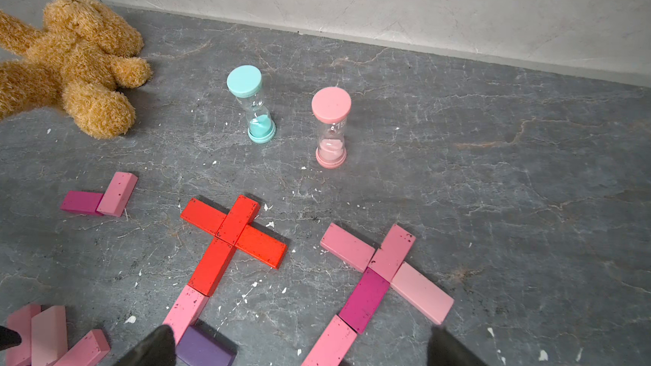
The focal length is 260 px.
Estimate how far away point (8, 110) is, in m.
0.343
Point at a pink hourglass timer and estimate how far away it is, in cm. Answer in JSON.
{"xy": [331, 99], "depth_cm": 28.5}
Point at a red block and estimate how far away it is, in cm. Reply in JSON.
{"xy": [208, 275], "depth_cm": 30.4}
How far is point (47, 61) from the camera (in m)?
0.404
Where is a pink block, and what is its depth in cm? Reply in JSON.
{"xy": [86, 354], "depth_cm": 28.6}
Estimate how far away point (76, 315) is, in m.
0.315
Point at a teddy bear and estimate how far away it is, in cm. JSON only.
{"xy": [79, 62], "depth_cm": 41.9}
